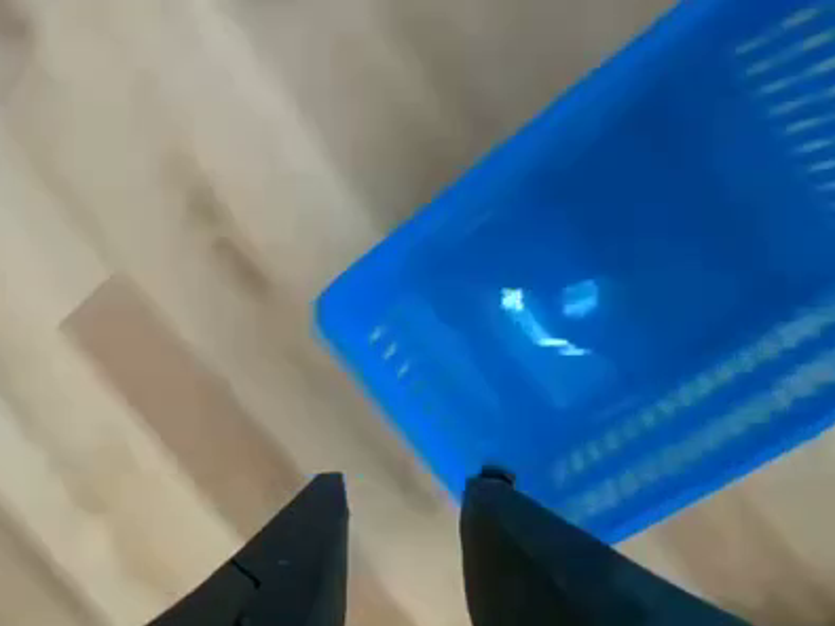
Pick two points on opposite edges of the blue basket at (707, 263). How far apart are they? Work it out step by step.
Real span ≈ 12.1 cm
Edge pixels: (556, 102), (775, 454)
Span in pixels = sqrt((775 - 556)^2 + (454 - 102)^2) = 415 px
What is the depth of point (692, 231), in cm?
23.0
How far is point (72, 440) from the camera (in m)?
0.300
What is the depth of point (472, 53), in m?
0.227
